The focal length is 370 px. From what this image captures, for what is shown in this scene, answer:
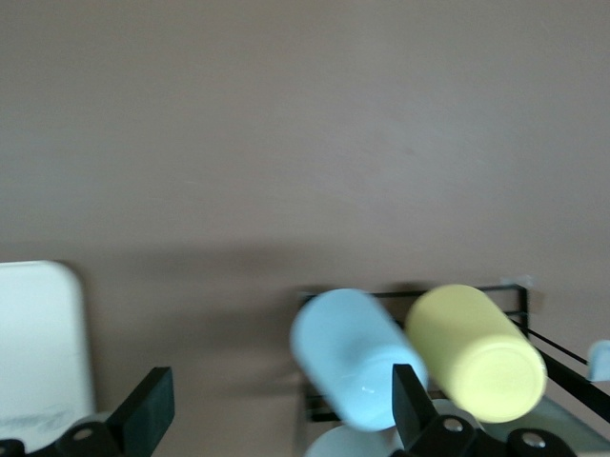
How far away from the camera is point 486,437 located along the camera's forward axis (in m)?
0.105

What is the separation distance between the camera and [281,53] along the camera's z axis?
14.19 inches

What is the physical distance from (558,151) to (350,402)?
329 mm

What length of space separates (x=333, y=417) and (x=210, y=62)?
0.381 m

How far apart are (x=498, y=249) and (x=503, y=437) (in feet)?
0.639

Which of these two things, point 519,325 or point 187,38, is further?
point 519,325

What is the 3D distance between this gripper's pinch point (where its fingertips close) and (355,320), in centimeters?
10.3

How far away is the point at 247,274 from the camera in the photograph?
0.379 metres

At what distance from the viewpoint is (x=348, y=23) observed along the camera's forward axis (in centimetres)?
35.8

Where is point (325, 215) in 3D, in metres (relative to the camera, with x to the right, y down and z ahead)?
(0.018, -0.017, 0.374)

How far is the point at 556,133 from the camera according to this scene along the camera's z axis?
36.9 centimetres

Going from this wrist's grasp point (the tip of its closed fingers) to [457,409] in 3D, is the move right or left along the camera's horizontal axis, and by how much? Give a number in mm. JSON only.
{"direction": "right", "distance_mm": 94}

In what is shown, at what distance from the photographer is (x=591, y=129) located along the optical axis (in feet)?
1.210

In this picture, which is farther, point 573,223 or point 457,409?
point 573,223

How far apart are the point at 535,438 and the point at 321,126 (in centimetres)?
31.8

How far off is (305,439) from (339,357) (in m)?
0.215

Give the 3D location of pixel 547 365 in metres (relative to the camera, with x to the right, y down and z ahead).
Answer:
(0.203, 0.112, 0.310)

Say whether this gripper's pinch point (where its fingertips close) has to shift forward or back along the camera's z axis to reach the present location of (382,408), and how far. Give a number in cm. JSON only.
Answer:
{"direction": "forward", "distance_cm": 5.3}

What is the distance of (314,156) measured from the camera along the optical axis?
1.211 ft

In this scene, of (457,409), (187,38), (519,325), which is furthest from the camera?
(519,325)

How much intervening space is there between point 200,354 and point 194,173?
0.188 m

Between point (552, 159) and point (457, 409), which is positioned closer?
point (457, 409)

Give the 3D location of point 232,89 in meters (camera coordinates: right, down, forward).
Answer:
(-0.075, -0.142, 0.363)

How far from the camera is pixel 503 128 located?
1.208 ft

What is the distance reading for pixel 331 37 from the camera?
359 millimetres

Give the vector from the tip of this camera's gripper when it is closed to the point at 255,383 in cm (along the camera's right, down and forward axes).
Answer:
(-4.5, 9.7, 22.5)

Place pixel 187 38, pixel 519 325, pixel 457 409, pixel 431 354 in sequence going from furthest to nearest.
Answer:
pixel 519 325 → pixel 187 38 → pixel 431 354 → pixel 457 409
